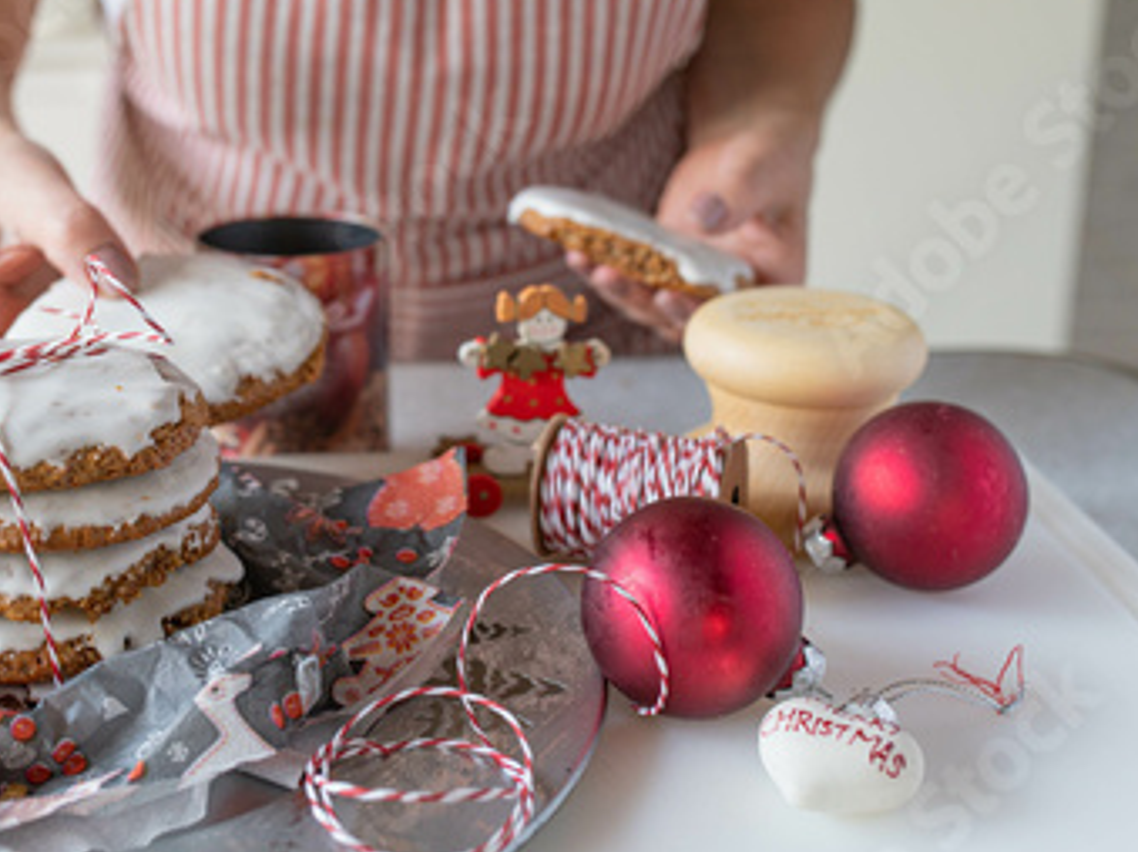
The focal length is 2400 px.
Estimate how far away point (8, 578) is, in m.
0.617
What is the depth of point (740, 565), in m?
0.608
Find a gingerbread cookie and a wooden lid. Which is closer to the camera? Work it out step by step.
Gingerbread cookie: pixel (25, 639), depth ≈ 62.0 cm
Wooden lid: pixel (803, 347), depth ≈ 70.3 cm
Depths: 62.0 < 70.3
Answer: gingerbread cookie
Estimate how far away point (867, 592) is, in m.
0.697
